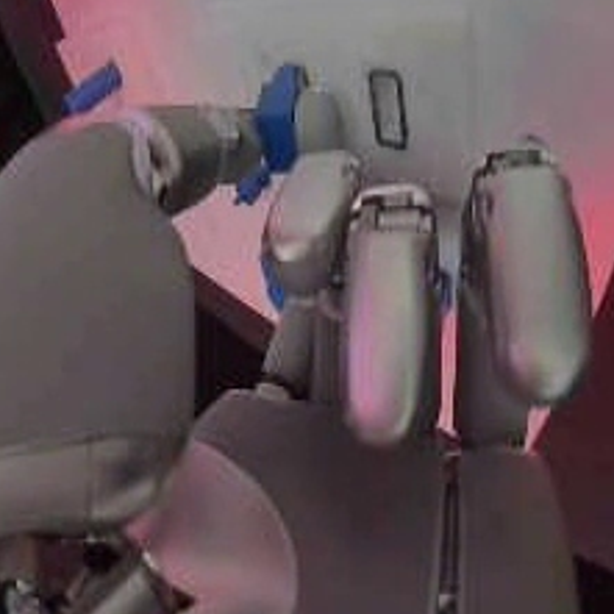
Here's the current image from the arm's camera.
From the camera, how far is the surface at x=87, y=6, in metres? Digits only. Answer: 0.186
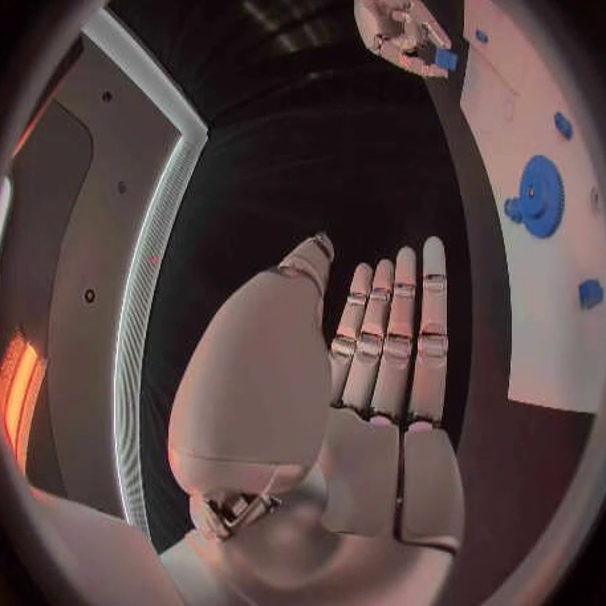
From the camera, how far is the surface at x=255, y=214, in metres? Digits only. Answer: 0.764
